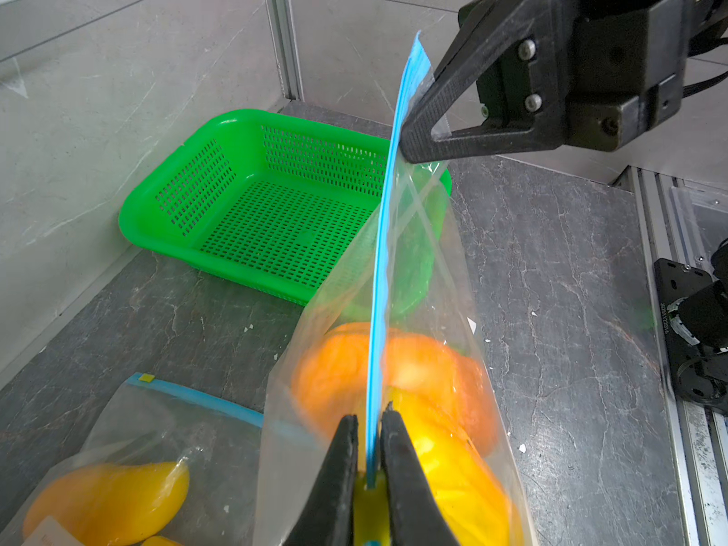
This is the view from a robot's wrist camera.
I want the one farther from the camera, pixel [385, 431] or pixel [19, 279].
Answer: Pixel [19, 279] is farther.
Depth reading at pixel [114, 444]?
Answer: Looks like 29.8cm.
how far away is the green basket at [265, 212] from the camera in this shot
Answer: The depth is 49.0cm.
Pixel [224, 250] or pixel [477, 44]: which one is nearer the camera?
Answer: Going with pixel [477, 44].
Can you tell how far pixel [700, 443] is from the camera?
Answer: Close to 33.1cm.
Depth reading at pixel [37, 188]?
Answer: It's about 35.5cm away.
